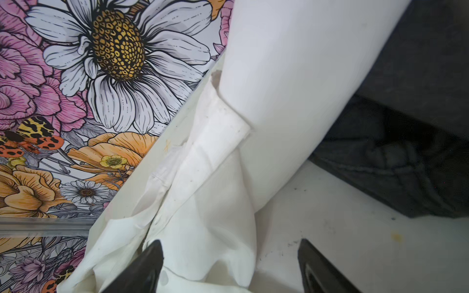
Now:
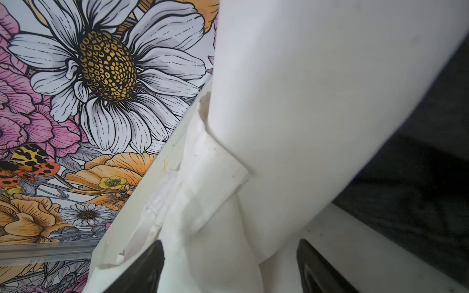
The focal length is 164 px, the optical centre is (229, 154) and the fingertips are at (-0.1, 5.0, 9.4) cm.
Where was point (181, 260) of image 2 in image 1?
[190, 206]
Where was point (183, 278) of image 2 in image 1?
[193, 221]
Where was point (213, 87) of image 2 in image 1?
[225, 61]
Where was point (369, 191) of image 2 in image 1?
[339, 145]
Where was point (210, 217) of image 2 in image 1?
[217, 169]
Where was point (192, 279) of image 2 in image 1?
[200, 221]
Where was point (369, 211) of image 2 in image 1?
[338, 160]
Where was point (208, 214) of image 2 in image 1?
[214, 166]
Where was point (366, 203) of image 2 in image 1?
[337, 153]
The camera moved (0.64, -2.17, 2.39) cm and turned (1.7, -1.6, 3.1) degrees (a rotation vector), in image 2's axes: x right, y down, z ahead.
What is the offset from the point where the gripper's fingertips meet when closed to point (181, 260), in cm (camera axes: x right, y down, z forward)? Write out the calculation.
Same point in image 1: (190, 206)
Lens distortion: small
Corrected for the turn = (190, 206) rotated by (-1.7, 1.6, -3.1) degrees = (197, 213)
Disparity in y = 213 - 260 = -47 px
Pixels from centre = 213 - 154 = 59 px
Depth = (focal length × move down - pixels from centre × move ahead) / disparity = (164 × (-2.17) - 59 × 2.39) / (-47) = (-355.88 - 141.01) / (-47) = -496.89 / (-47) = 10.6 cm
Right of the camera ≈ -3.1 cm
Down from the camera ≈ 6.3 cm
From the fingertips = (right, down, depth) - fingertips = (-3.1, 6.3, 10.6) - (-0.1, 5.0, 9.4) = (-3.0, 1.3, 1.2) cm
Between the fingers? maybe
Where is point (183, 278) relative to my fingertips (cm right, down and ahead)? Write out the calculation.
Same point in image 1: (193, 221)
Lens distortion: small
Corrected for the turn = (193, 221) rotated by (-1.7, 1.6, -3.1) degrees = (201, 228)
Disparity in y = 228 - 278 = -50 px
Pixels from centre = 228 - 154 = 74 px
Depth = (focal length × move down - pixels from centre × move ahead) / disparity = (164 × (-2.17) - 74 × 2.39) / (-50) = (-355.88 - 176.86) / (-50) = -532.74 / (-50) = 10.7 cm
Right of the camera ≈ -3.0 cm
Down from the camera ≈ 7.5 cm
From the fingertips = (right, down, depth) - fingertips = (-3.0, 7.5, 10.7) - (-0.1, 5.0, 9.4) = (-2.9, 2.5, 1.3) cm
Between the fingers? no
